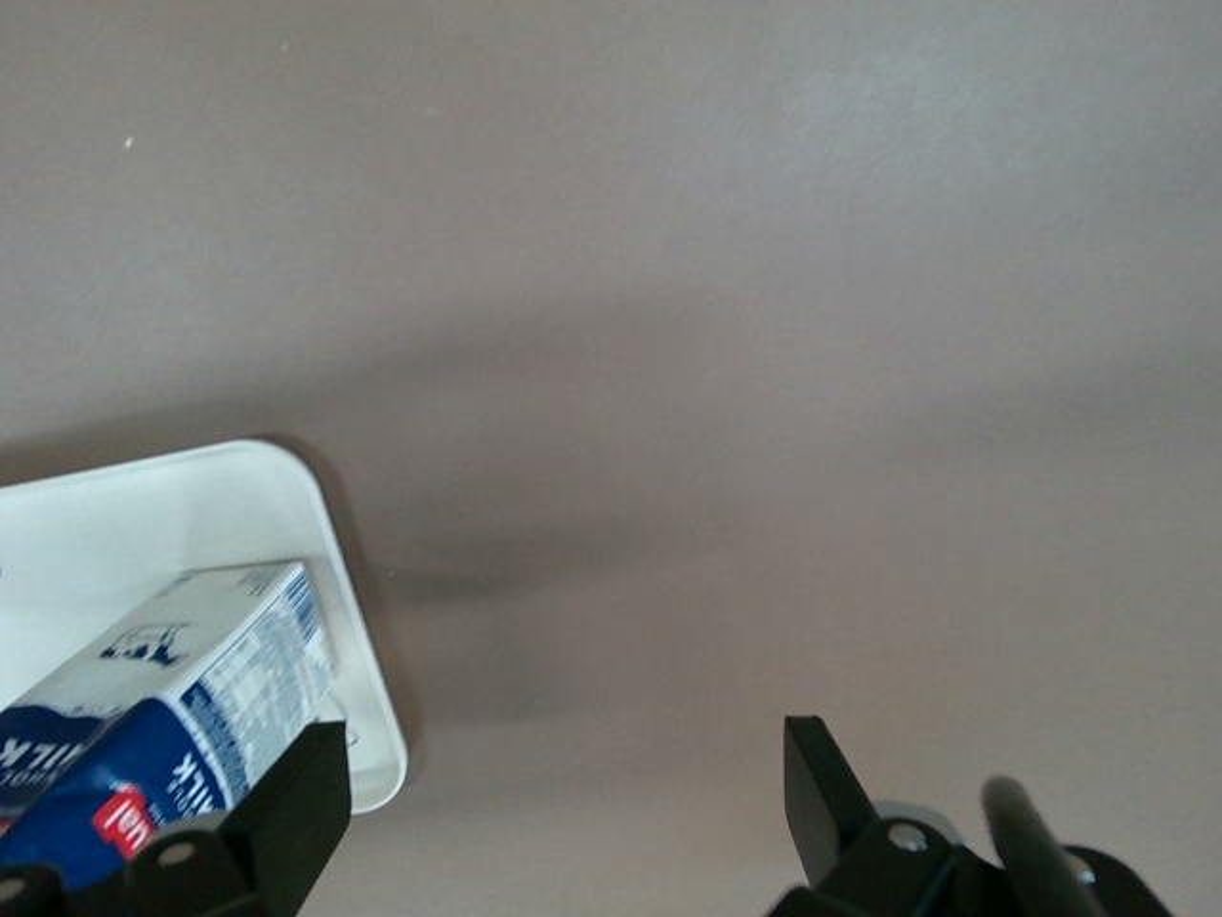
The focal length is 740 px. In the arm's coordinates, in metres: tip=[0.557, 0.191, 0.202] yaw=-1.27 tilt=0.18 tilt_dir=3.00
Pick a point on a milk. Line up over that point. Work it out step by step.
Milk: pixel (172, 709)
Where the gripper would land: (622, 466)
Error right in the picture: about -0.161 m
Error up in the picture: about -0.061 m
Picture right, in the arm's axes = (cos(yaw), sin(yaw)) = (cos(-1.27), sin(-1.27)) = (0.296, -0.955)
Picture up, in the arm's axes = (-sin(yaw), cos(yaw)) = (0.955, 0.296)
Move = error right * picture right + error up * picture up = -0.161 * (0.296, -0.955) + (-0.061) * (0.955, 0.296) = (-0.106, 0.136) m
Target = tip + move = (0.557, 0.191) + (-0.106, 0.136) = (0.451, 0.327) m
Distance to move = sqrt((-0.106)^2 + 0.136^2) = 0.172 m
Lined up to begin with (within 0.02 m)? 0.172 >= 0.02, so no
